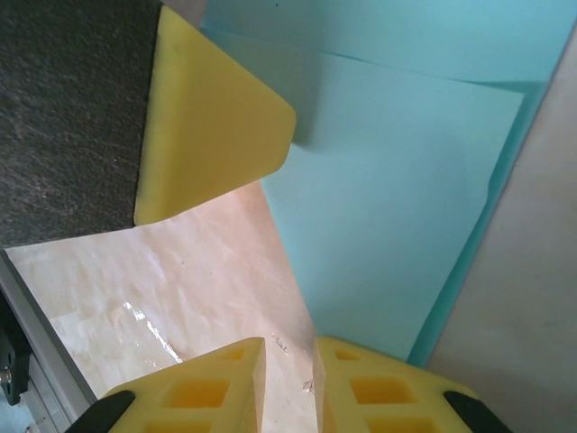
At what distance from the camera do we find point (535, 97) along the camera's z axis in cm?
6.4

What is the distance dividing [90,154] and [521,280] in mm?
77

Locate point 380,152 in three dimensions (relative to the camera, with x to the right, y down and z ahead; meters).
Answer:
(0.021, -0.016, 0.083)

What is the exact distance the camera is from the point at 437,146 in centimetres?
7.5

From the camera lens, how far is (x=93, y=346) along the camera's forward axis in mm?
198

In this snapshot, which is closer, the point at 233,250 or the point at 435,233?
the point at 435,233

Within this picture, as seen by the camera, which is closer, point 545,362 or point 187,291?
point 545,362

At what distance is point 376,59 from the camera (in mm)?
81

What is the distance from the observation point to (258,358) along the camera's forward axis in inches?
3.07

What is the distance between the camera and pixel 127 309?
0.552ft

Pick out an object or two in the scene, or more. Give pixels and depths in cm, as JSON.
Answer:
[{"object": "paper", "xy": [397, 198], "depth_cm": 8.2}]

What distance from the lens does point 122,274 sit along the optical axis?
0.551 feet

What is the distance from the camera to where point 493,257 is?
0.232 ft

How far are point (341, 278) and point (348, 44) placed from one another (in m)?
0.058

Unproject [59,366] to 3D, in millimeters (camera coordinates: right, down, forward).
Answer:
(-155, 99, 238)

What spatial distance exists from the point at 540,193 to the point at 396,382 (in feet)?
0.148

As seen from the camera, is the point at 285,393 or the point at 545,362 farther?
the point at 285,393
